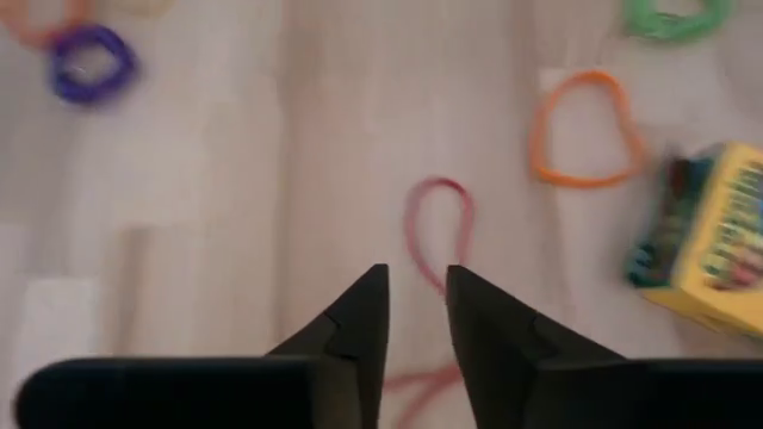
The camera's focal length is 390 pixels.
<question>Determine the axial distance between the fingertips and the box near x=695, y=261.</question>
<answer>Something like 4.0 cm.</answer>
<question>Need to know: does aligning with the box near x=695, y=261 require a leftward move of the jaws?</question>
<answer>No</answer>
